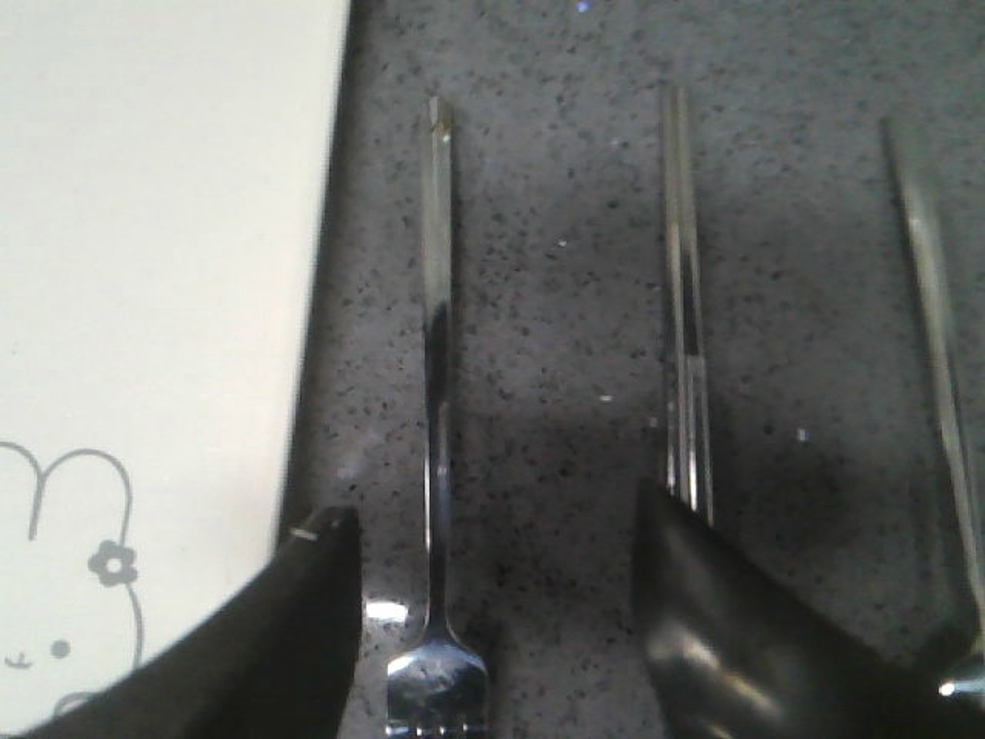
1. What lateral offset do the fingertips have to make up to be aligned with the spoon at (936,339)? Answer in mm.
Right by 117mm.
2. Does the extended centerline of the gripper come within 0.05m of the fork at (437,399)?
Yes.
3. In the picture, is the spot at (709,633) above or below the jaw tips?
Below.
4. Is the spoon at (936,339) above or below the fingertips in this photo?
Above.
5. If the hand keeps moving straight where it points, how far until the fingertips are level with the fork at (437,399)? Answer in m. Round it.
0.08m.
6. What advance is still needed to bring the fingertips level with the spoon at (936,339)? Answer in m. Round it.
0.10m.
